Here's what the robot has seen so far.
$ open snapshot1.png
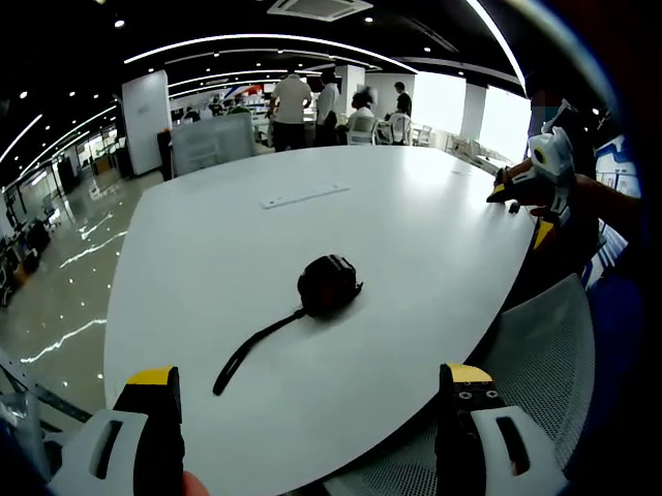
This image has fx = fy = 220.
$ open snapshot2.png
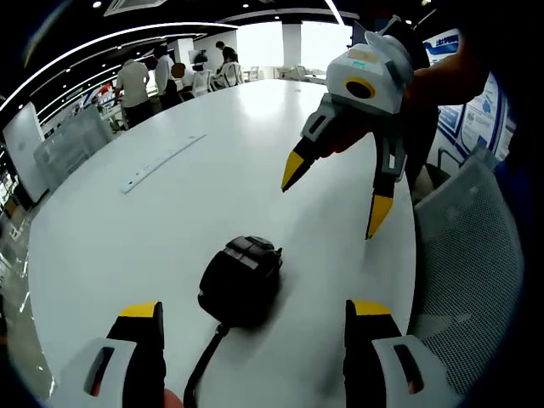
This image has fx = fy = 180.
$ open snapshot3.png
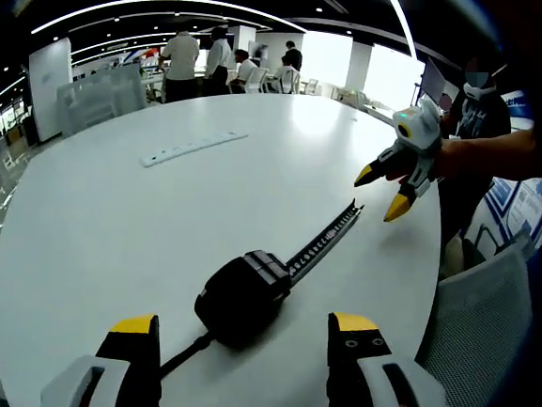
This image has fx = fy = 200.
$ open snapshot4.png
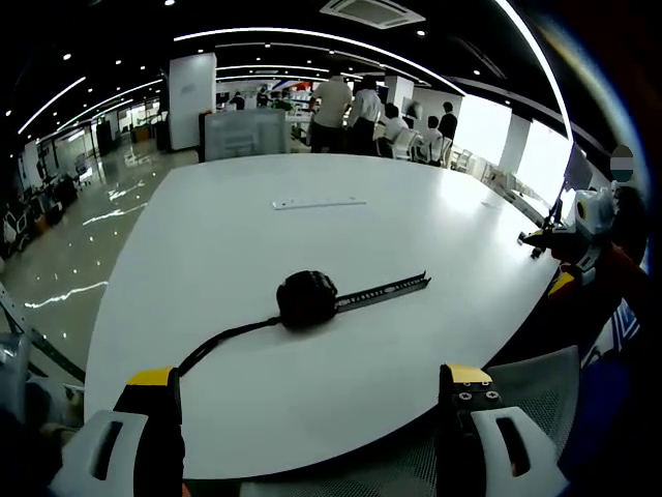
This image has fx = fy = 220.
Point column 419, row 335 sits 33.5 cm from the camera.
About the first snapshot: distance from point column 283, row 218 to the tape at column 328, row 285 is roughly 29.8 cm
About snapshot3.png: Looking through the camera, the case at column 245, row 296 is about 12.4 cm away.
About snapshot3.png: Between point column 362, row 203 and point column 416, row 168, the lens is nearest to point column 416, row 168.
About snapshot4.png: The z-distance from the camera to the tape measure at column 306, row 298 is 29.4 cm.
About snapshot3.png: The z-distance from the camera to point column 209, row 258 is 22.8 cm.
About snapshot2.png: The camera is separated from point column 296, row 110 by 63.1 cm.
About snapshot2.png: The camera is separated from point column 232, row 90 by 100.9 cm.
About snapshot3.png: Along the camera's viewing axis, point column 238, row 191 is 33.7 cm out.
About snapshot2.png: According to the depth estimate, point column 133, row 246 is 23.6 cm from the camera.
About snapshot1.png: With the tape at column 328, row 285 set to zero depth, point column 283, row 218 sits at 24.3 cm.
